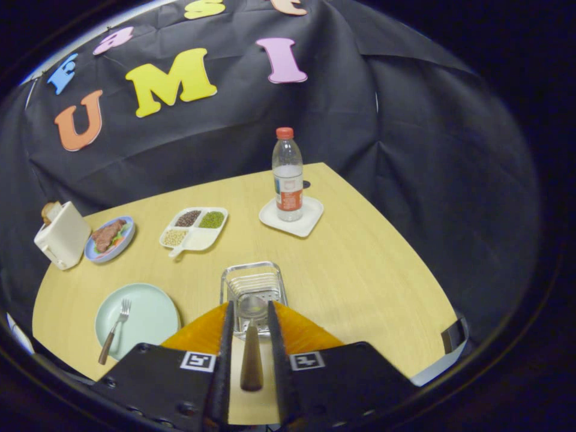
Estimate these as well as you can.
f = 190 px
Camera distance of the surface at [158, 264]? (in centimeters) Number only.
33.8
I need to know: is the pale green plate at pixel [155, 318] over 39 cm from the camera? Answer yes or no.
no
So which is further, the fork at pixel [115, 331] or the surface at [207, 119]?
surface at [207, 119]
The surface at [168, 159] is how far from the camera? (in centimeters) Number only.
66.3
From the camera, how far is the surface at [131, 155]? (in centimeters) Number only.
57.6
